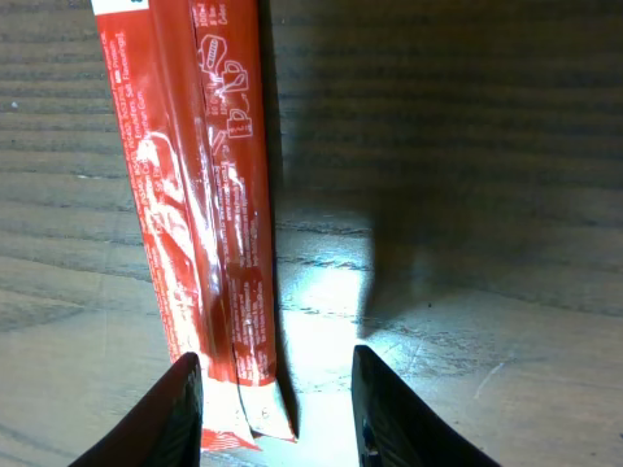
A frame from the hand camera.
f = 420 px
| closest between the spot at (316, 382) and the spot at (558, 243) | the spot at (558, 243) |
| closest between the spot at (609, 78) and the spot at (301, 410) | the spot at (609, 78) |
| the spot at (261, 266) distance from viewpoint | 0.095 m |
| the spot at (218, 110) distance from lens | 0.079 m |
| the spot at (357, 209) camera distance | 0.092 m |
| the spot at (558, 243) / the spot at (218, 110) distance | 0.073 m |
